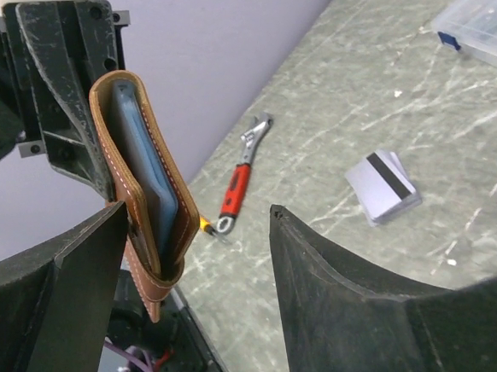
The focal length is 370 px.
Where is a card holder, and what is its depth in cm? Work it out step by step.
Position in the image: (157, 270)
Edge pixels: (123, 71), (173, 285)
Size in pixels = √((173 − 123)² + (285 − 71)²) = 220 px
Real size ≈ 8.8 cm
Distance = focal length × real size ÷ size in pixels = 370 × 8.8 ÷ 220 = 14.8 cm
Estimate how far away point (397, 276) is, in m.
0.078
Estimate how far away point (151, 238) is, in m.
0.145
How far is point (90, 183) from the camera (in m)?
0.214
